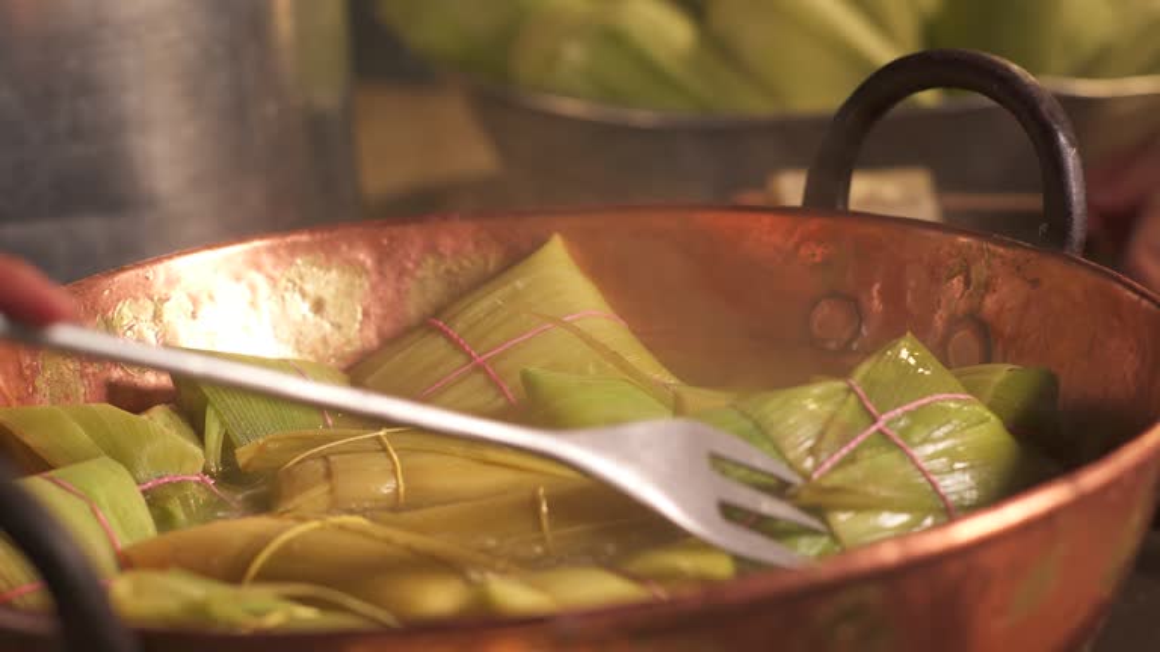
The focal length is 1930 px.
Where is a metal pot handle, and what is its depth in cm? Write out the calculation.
Pixel: (984, 83)
Opposite edges: (836, 113), (1077, 153)
Size in pixels = √((1077 − 836)² + (153 − 113)²) = 244 px
Actual size ≈ 9.5 cm
Depth = focal length × actual size / size in pixels = 1930 × 9.5 / 244 = 75.1 cm
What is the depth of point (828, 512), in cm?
65.0
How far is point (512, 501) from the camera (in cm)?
67.0
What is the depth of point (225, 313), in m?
0.792
